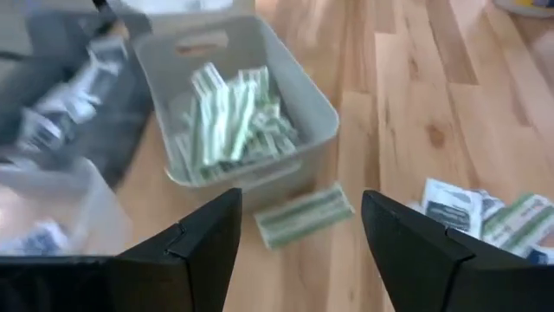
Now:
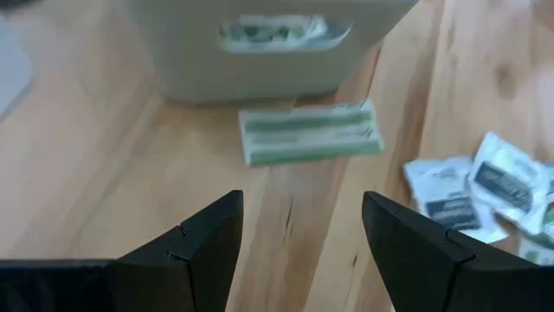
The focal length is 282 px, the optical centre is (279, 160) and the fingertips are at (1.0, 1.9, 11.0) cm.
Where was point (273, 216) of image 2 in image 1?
[291, 277]
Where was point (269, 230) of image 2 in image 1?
[291, 287]
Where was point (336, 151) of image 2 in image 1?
[323, 222]
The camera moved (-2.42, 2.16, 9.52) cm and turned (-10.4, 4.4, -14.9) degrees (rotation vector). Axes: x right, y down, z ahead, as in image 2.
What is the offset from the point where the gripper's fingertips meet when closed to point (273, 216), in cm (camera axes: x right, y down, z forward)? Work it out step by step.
Same point in image 1: (291, 277)
Lens distortion: small
Corrected for the turn = (291, 277) rotated by (10.4, -4.4, 14.9) degrees = (247, 218)
Shift in x = 247 - 273 = -26 px
Pixels from centre = 247 - 279 = -32 px
Depth = (focal length * move right - pixels from centre * move ahead) / shift = (282 * (-2.42) - (-32) * 9.52) / (-26) = (-682.44 - (-304.64)) / (-26) = -377.8 / (-26) = 14.5 cm
Right of the camera = (x - centre x) * depth / focal length = (273 - 279) * 14.5 / 282 = -0.3 cm
Down from the camera = (y - centre y) * depth / focal length = (216 - 160) * 14.5 / 282 = 2.9 cm
Offset = (right, down, depth) - fingertips = (-0.3, 2.9, 14.5) - (1.0, 1.9, 11.0) = (-1.3, 1.0, 3.5) cm
Between the fingers? no
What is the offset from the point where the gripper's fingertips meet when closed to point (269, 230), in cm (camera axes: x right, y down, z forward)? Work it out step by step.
Same point in image 1: (291, 287)
Lens distortion: small
Corrected for the turn = (291, 287) rotated by (10.4, -4.4, 14.9) degrees = (245, 227)
Shift in x = 245 - 269 = -24 px
Pixels from centre = 245 - 279 = -34 px
Depth = (focal length * move right - pixels from centre * move ahead) / shift = (282 * (-2.42) - (-34) * 9.52) / (-24) = (-682.44 - (-323.68)) / (-24) = -358.76 / (-24) = 14.9 cm
Right of the camera = (x - centre x) * depth / focal length = (269 - 279) * 14.9 / 282 = -0.5 cm
Down from the camera = (y - centre y) * depth / focal length = (230 - 160) * 14.9 / 282 = 3.7 cm
Offset = (right, down, depth) - fingertips = (-0.5, 3.7, 14.9) - (1.0, 1.9, 11.0) = (-1.5, 1.8, 3.9) cm
Between the fingers? no
